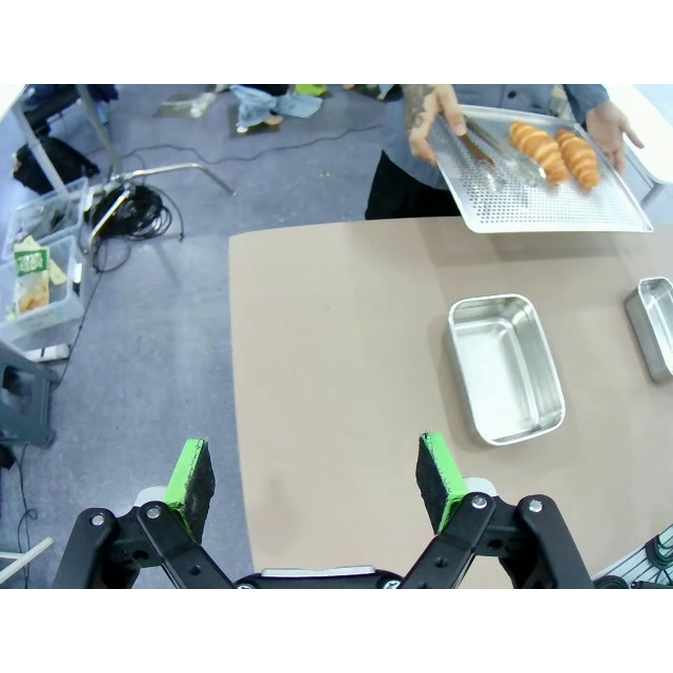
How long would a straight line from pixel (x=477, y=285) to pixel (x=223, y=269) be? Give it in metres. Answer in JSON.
{"value_m": 1.259}

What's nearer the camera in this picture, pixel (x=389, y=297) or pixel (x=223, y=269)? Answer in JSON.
{"value": "pixel (x=389, y=297)"}

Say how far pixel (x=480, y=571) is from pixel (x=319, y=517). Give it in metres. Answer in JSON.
{"value_m": 0.210}

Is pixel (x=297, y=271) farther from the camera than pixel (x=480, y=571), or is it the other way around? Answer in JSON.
{"value": "pixel (x=297, y=271)"}

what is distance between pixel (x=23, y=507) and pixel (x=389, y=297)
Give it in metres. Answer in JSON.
{"value_m": 1.707}

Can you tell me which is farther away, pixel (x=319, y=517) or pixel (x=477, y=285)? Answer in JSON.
{"value": "pixel (x=477, y=285)"}

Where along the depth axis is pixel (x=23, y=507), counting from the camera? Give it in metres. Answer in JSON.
{"value_m": 1.150}

